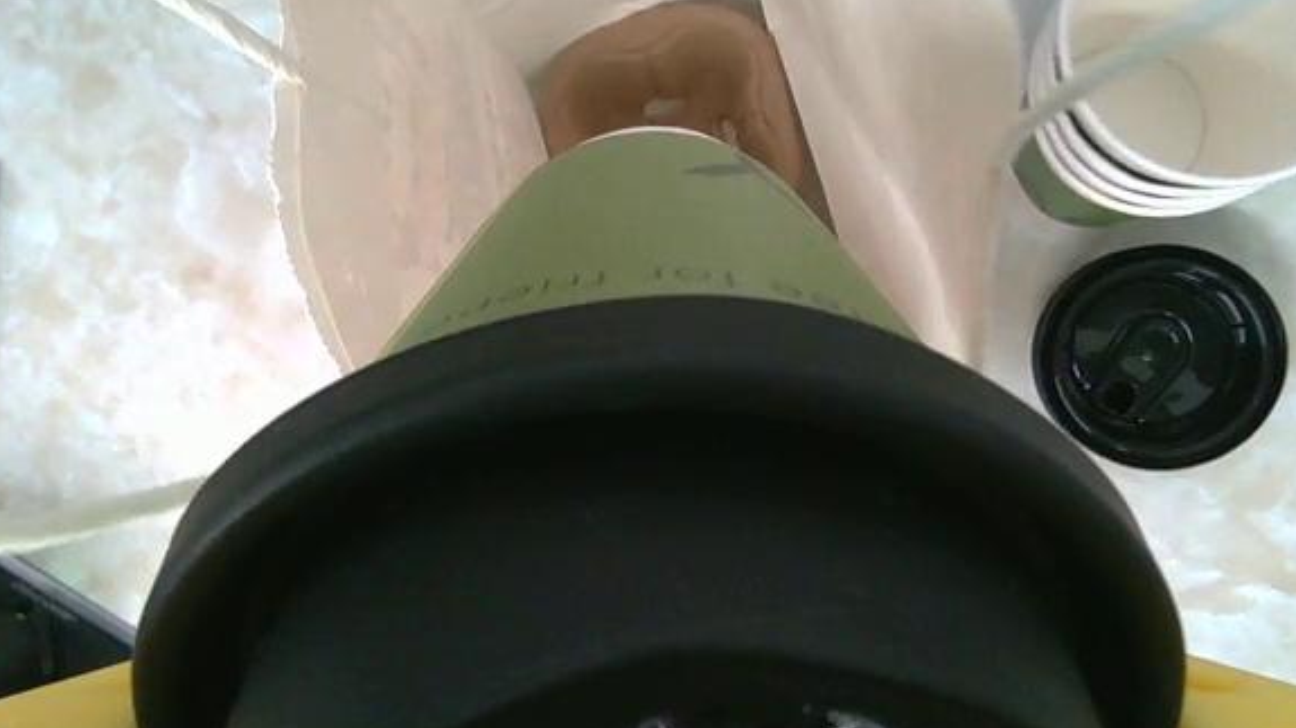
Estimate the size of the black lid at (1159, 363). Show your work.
Physical size: about 8.8 cm
Opposite edges: (1159, 246), (1159, 467)
Size in the image = 467 - 246 = 221 px
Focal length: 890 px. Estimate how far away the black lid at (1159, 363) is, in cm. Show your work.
Depth = focal length * physical size / size in the image = 890 * 8.8 / 221 = 35.4 cm
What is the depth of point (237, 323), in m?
0.474
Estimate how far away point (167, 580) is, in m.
0.061
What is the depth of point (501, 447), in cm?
6.0
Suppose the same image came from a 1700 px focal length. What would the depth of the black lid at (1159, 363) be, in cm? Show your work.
Depth = focal length * physical size / size in the image = 1700 * 8.8 / 221 = 67.7 cm
